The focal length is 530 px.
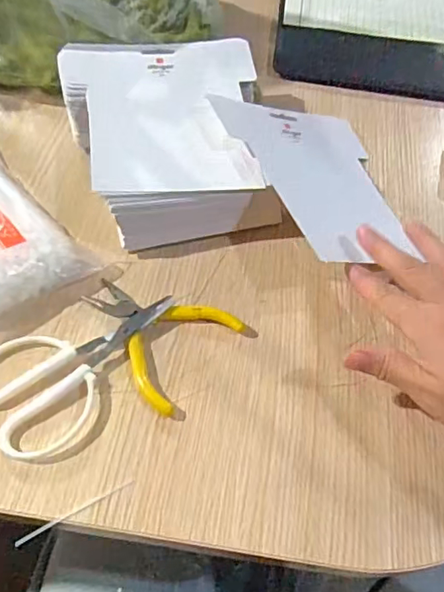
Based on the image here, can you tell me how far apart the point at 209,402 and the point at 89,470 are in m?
0.088

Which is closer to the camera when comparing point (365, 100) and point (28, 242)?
point (28, 242)

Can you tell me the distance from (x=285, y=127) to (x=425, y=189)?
14.1cm

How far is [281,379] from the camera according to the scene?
37.2 centimetres

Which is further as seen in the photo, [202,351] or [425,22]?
[425,22]

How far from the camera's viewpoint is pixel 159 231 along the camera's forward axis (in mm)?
418

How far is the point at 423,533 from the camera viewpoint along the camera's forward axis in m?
0.319

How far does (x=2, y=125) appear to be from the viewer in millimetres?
504

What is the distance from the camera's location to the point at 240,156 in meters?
0.427

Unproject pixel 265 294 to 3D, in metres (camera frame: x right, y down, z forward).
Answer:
(0.034, -0.001, 0.412)

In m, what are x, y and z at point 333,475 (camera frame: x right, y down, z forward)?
(0.072, 0.116, 0.336)

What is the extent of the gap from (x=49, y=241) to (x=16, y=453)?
0.502 feet

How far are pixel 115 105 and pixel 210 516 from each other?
328mm

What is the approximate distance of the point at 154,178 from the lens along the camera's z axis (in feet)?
1.342

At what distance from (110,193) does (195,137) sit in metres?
0.091

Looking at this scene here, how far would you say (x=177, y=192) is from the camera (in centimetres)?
41.0

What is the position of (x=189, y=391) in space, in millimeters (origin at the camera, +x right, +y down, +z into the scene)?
(-22, 65, 362)

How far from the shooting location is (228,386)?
1.201 ft

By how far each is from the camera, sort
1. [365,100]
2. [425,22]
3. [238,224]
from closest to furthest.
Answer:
[238,224]
[365,100]
[425,22]

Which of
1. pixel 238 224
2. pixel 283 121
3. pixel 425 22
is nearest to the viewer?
pixel 238 224

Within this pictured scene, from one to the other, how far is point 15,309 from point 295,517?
237 mm

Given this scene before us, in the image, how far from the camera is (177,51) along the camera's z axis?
49.1 centimetres

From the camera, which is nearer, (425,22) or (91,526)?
(91,526)
